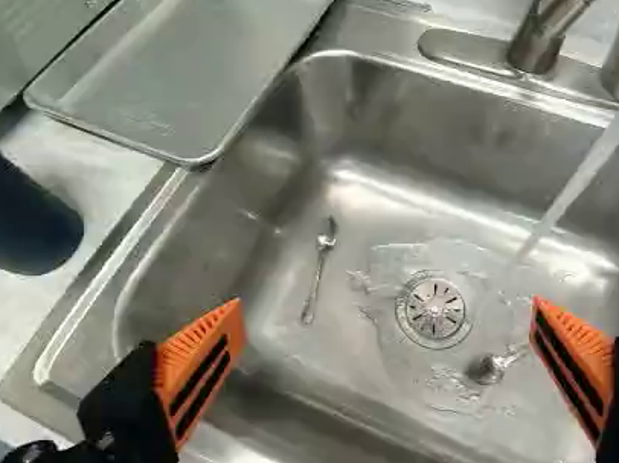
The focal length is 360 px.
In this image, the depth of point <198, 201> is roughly 0.398 meters.
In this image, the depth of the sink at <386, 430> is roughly 0.458 meters.
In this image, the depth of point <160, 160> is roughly 0.411 meters.
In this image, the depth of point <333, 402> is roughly 0.484 meters.
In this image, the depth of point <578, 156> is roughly 0.387 meters.
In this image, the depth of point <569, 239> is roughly 0.478 meters.
